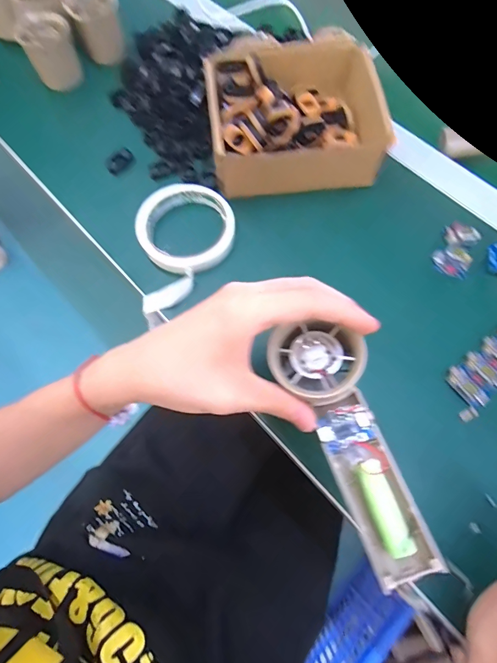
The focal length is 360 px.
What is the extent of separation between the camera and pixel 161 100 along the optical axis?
0.42m

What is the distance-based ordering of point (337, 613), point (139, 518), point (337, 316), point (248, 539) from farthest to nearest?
point (337, 613)
point (248, 539)
point (139, 518)
point (337, 316)

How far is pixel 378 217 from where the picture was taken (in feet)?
1.26

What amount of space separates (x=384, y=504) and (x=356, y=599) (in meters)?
0.73

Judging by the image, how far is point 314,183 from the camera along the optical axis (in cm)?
37.2

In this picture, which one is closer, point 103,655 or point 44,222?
point 103,655

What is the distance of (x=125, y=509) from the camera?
370mm

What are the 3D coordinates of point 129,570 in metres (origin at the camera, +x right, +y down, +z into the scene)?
(-0.117, 0.235, 0.360)

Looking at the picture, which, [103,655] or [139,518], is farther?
[139,518]

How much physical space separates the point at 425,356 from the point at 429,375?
0.02 metres

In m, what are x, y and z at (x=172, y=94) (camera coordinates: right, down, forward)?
(-0.086, -0.268, 0.413)

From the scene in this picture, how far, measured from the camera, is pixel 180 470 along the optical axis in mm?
390

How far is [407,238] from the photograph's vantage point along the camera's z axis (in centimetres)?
37.8

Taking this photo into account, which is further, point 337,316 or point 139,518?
point 139,518

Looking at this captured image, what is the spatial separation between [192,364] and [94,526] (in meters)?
0.27

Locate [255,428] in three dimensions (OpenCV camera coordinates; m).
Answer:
(0.009, 0.112, 0.422)

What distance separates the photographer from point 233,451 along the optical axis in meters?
0.41

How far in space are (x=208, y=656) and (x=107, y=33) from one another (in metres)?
0.66

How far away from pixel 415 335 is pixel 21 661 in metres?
0.41

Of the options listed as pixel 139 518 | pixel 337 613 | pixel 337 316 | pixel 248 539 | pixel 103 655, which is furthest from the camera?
pixel 337 613

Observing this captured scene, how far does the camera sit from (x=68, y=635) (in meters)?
0.31

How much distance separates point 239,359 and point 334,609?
864 mm

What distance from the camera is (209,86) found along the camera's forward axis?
1.187 feet
